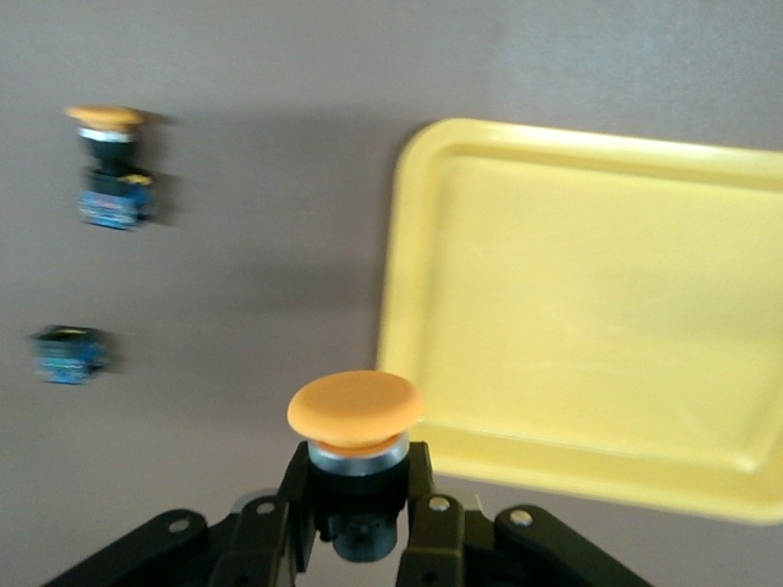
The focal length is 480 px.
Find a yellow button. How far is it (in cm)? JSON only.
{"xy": [351, 409], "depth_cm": 13.3}
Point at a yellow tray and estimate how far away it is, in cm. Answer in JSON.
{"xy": [582, 299], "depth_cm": 33.7}
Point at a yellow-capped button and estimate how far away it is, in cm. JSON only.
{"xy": [118, 119], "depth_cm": 30.3}
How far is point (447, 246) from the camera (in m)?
0.335
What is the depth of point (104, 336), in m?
0.401
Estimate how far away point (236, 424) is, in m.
0.420
